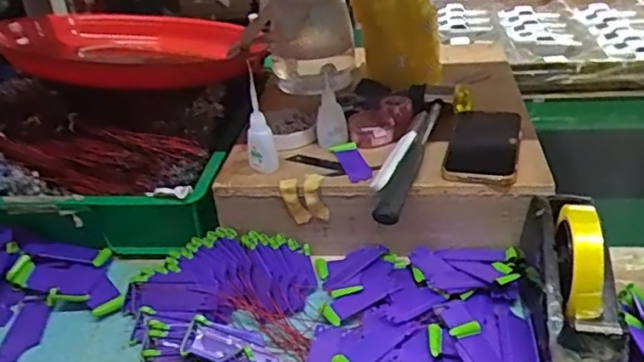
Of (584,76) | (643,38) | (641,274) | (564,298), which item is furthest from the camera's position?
(643,38)

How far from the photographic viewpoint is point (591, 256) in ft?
1.571

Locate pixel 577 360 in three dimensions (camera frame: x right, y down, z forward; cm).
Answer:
(18.7, 13.2, 44.5)

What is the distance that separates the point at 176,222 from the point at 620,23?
93.6 centimetres

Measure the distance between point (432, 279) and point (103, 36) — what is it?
0.751 metres

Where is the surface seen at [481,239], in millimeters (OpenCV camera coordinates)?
(167, 61, 634)

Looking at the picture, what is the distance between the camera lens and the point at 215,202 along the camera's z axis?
0.651 metres

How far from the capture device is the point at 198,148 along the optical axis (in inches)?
28.37

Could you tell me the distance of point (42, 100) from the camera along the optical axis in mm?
857

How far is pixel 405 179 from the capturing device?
0.604 metres

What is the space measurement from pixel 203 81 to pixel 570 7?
835 mm

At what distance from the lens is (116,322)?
1.981ft

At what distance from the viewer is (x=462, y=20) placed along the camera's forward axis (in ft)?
4.275

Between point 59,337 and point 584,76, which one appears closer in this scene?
point 59,337

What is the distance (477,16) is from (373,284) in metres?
0.890

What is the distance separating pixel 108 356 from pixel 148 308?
0.184 feet

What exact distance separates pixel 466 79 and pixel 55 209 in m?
0.561

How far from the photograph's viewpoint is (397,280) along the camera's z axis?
0.607 meters

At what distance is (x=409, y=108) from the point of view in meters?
0.731

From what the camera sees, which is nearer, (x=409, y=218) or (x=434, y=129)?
(x=409, y=218)

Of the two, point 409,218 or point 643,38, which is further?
point 643,38

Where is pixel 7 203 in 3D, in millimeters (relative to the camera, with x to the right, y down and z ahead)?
(-352, 25, 678)

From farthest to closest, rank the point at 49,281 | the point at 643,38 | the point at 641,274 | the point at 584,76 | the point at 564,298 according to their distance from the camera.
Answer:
the point at 643,38, the point at 584,76, the point at 49,281, the point at 641,274, the point at 564,298
